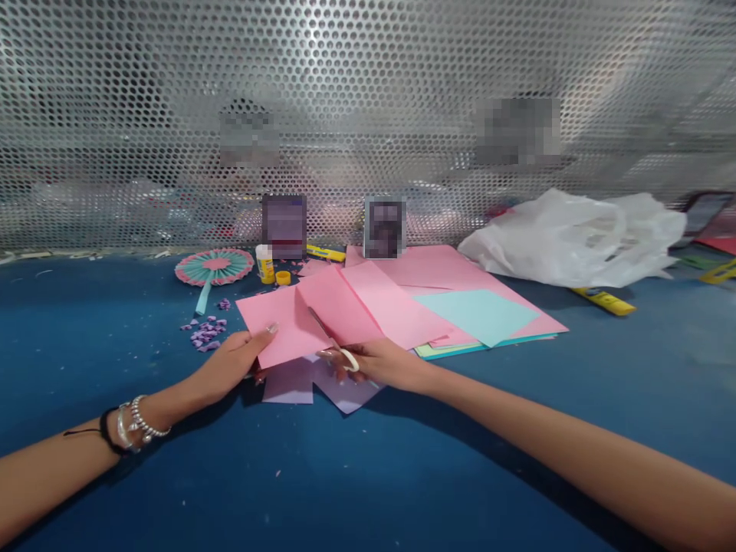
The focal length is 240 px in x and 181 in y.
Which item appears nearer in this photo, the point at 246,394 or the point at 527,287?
the point at 246,394

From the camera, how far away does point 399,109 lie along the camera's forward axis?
44.27 inches

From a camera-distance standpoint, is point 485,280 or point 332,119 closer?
point 485,280

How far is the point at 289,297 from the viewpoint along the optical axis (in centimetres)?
27.3

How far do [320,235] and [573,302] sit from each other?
49.7cm

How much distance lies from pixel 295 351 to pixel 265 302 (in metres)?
0.079

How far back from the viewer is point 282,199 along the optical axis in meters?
0.406

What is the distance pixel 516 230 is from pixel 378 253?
0.818ft

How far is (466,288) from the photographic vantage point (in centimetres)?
46.5

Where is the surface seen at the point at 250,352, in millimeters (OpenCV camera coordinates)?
(-118, 103, 222)

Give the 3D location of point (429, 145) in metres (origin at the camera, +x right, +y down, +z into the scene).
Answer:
(0.272, -0.822, 1.235)

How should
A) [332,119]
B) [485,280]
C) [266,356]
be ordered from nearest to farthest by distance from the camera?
[266,356], [485,280], [332,119]

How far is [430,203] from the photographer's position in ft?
2.879

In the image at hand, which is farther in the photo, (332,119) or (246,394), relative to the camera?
(332,119)

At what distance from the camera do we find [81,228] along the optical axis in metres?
0.427

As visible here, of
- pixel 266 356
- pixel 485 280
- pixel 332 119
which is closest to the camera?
pixel 266 356

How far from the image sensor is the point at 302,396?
25.0 centimetres

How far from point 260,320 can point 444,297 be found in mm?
295

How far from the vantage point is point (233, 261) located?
0.422 metres

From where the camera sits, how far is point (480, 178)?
99.3 centimetres

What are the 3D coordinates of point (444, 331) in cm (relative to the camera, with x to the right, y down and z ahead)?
(9.9, 10.1, 36.4)

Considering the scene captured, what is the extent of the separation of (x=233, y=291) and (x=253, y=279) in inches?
1.95

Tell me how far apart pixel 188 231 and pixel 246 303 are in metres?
0.430
